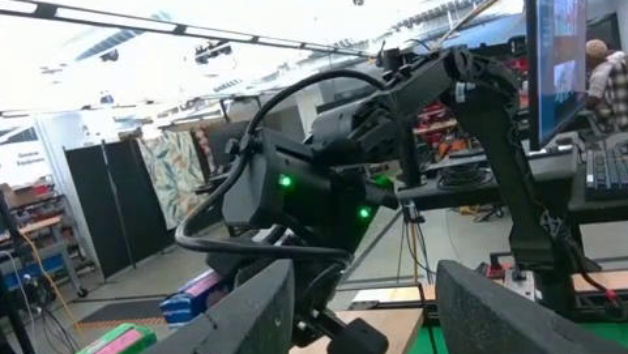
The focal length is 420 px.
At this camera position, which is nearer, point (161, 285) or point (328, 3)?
point (161, 285)

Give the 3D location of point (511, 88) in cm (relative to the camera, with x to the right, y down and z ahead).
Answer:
(24.4, -10.9, 52.0)

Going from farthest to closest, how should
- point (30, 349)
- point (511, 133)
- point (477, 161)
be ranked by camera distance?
point (30, 349), point (477, 161), point (511, 133)

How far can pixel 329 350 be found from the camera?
1.141 feet

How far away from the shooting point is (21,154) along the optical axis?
15.737 ft

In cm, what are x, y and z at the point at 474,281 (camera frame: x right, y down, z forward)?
(3.4, 2.2, 8.8)

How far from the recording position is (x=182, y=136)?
5.581m

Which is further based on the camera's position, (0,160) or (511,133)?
(0,160)

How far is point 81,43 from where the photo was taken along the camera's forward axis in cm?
476.8

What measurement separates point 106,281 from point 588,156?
513.0 cm

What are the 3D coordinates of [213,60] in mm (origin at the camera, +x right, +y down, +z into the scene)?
(-1277, -1474, 5531)

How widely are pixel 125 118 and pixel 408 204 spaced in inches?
199.90

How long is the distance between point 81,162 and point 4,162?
735mm

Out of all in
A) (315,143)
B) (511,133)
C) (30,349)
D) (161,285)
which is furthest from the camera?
(161,285)

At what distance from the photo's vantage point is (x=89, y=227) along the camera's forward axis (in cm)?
500.9

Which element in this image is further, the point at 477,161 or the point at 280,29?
the point at 280,29

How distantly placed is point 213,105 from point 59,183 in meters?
2.045

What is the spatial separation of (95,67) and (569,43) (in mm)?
5253

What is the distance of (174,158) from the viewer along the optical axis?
5.547 metres

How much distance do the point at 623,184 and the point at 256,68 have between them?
516.5 cm

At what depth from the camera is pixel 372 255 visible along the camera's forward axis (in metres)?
3.664

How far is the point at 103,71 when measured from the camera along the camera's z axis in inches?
203.99

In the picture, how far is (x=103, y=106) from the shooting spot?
17.122 ft
